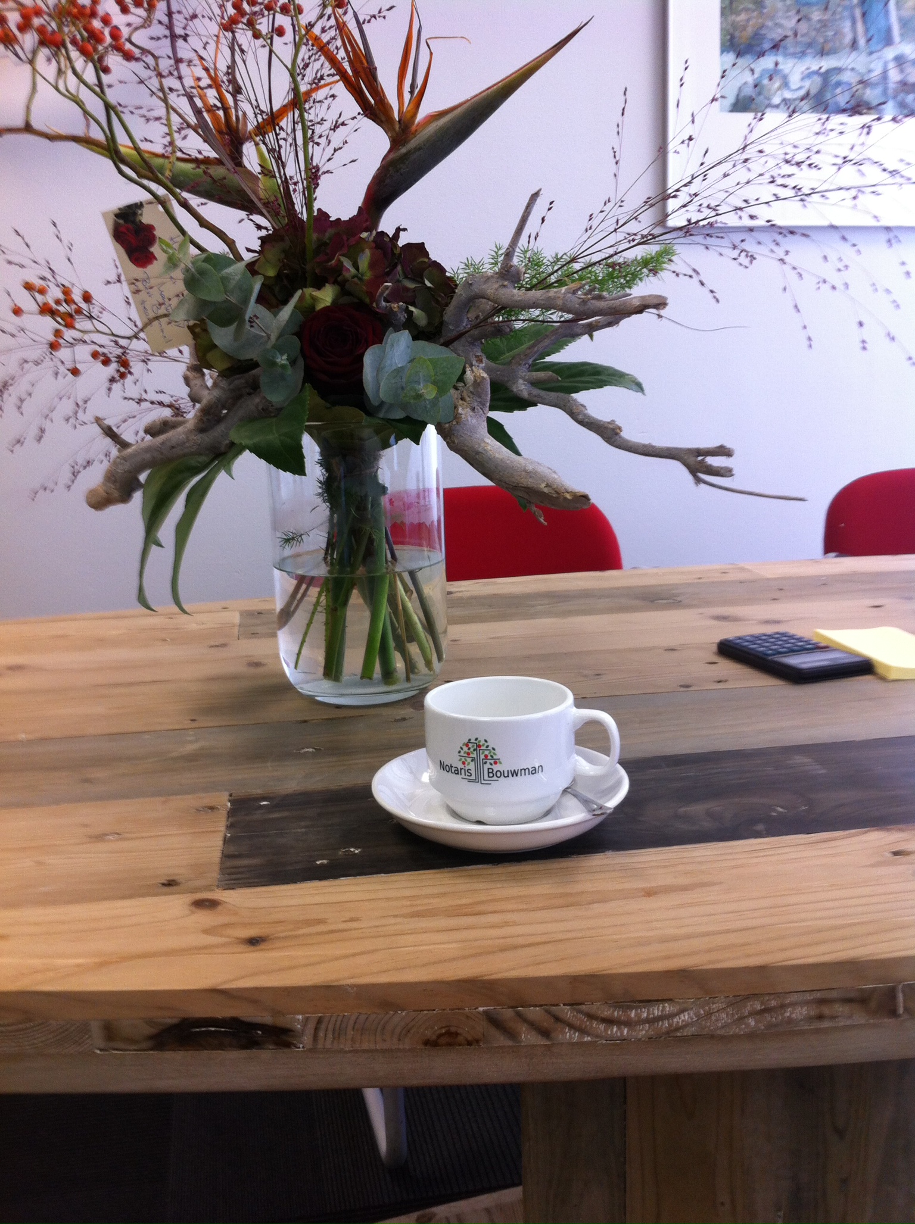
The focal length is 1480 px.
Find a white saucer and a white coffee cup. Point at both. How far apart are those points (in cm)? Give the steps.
White saucer: at (489, 839), depth ≈ 89.4 cm
White coffee cup: at (507, 747), depth ≈ 88.9 cm
Gap in the image plane ≈ 5.7 cm
Depth gap = 89.4 - 88.9 = 0.5 cm
Total distance = √(gap in the image plane² + depth gap²) = √(5.7² + 0.5²) = 5.7 cm
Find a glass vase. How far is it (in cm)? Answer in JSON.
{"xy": [360, 564], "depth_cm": 114.2}
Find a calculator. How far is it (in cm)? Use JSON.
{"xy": [794, 656], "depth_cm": 124.9}
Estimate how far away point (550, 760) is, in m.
0.901
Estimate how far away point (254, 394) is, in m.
1.058
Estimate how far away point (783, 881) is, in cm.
86.4
